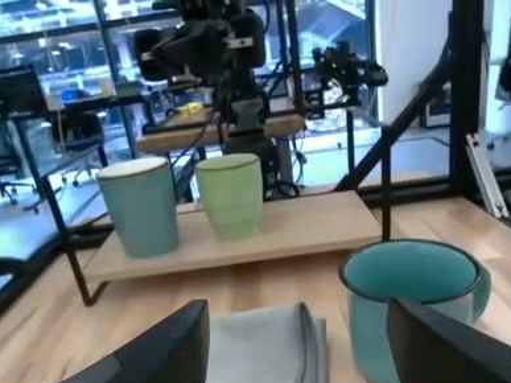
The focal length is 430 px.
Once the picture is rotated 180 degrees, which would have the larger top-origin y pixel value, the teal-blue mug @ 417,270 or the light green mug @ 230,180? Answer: the light green mug
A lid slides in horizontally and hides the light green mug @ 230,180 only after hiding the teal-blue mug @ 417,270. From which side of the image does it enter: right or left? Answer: right
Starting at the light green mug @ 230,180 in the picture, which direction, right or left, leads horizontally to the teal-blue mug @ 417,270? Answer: right
